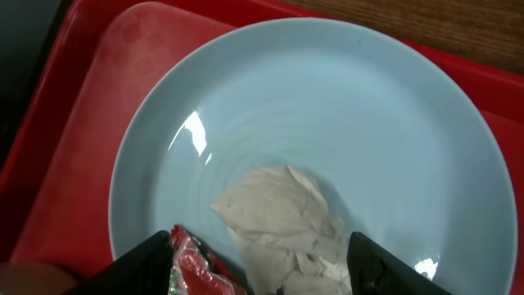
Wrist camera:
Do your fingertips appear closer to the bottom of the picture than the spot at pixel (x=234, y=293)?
No.
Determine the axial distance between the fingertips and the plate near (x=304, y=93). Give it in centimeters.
7.0 cm from the fingertips.
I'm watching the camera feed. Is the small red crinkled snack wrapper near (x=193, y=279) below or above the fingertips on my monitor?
The small red crinkled snack wrapper near (x=193, y=279) appears below the fingertips in the image.
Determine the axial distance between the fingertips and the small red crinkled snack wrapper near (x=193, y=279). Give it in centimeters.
2.2 cm from the fingertips.
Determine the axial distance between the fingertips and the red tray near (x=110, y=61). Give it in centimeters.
10.5 cm from the fingertips.
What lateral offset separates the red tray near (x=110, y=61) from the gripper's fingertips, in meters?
Around 0.097 m left.
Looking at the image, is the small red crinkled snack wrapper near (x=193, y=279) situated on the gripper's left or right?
Left, I think.
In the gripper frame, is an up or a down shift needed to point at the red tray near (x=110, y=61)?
Go up.
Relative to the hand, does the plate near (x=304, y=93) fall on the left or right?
Easy: right.
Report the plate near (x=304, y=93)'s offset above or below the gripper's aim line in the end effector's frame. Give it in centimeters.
Move the gripper 3.8 cm up.
